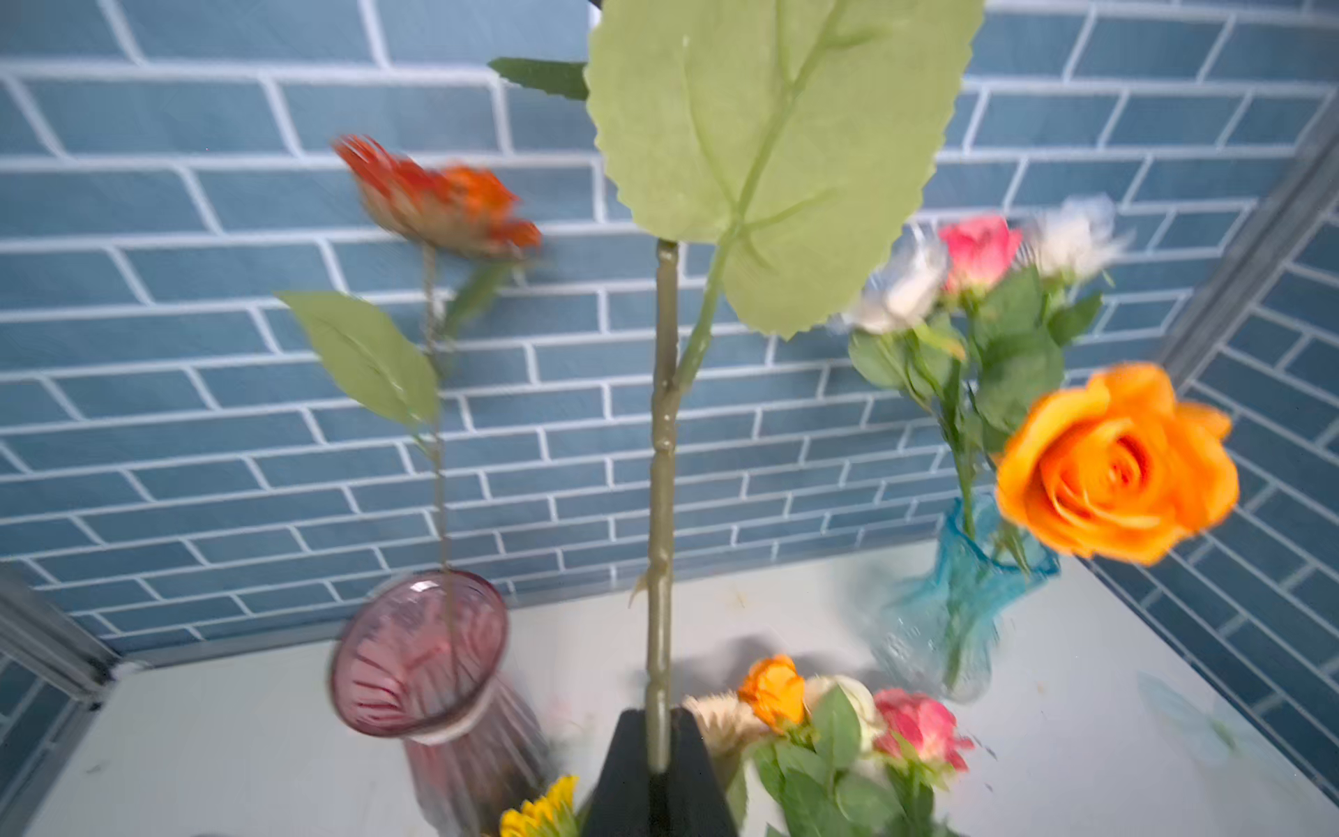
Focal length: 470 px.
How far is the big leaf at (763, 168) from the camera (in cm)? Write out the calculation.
Actual span: about 5.3 cm
Edge pixels: (606, 168), (933, 168)
Span in the image = 933 - 606 = 327 px
Distance from the camera = focal length * actual span / span in the image = 470 * 5.3 / 327 = 7.6 cm
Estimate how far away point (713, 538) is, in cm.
57.3
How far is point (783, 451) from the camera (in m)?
0.509
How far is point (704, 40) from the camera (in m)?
0.068
